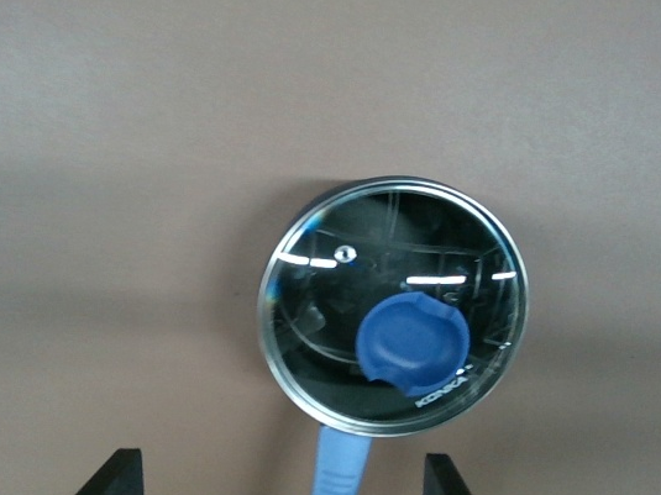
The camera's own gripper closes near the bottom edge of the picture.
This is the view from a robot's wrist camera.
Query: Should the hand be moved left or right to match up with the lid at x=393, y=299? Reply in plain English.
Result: The side of the gripper that the lid at x=393, y=299 is on is the right.
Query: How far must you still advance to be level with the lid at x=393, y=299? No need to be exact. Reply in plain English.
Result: In the gripper's forward direction, the gap from the tips to the lid at x=393, y=299 measures 4 in.
